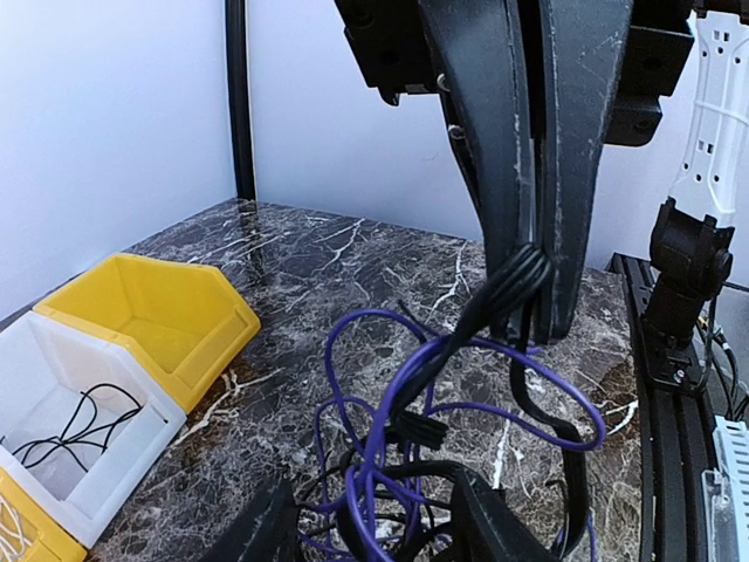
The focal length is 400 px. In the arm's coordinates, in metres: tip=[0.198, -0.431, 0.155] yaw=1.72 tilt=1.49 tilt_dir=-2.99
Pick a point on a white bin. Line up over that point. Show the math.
White bin: at (53, 362)
Where the gripper would land: (374, 495)
Offset right in the picture ≈ -0.283 m
Offset up in the picture ≈ 0.154 m
Picture right, in the arm's axes = (cos(yaw), sin(yaw)) = (cos(1.72), sin(1.72)) = (-0.149, 0.989)
Picture up, in the arm's axes = (-sin(yaw), cos(yaw)) = (-0.989, -0.149)
Move = offset right · picture right + offset up · picture up = -0.283 · (-0.149, 0.989) + 0.154 · (-0.989, -0.149) = (-0.110, -0.303) m
New position = tip + move = (0.198, -0.431) + (-0.110, -0.303) = (0.088, -0.734) m
Length of the move = √((-0.110)² + (-0.303)²) = 0.322 m
Lined up before moving (within 0.02 m)? 0.322 ≥ 0.02, so no
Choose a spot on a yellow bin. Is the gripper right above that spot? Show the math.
Yellow bin: at (178, 315)
Where the gripper would land: (374, 495)
Offset right in the picture ≈ -0.190 m
Offset up in the picture ≈ 0.253 m
Picture right, in the arm's axes = (cos(yaw), sin(yaw)) = (cos(1.72), sin(1.72)) = (-0.149, 0.989)
Picture up, in the arm's axes = (-sin(yaw), cos(yaw)) = (-0.989, -0.149)
Move = offset right · picture right + offset up · picture up = -0.190 · (-0.149, 0.989) + 0.253 · (-0.989, -0.149) = (-0.222, -0.226) m
New position = tip + move = (0.198, -0.431) + (-0.222, -0.226) = (-0.024, -0.657) m
Length of the move = √((-0.222)² + (-0.226)²) = 0.317 m
Lined up (within 0.02 m)? 0.317 ≥ 0.02, so no
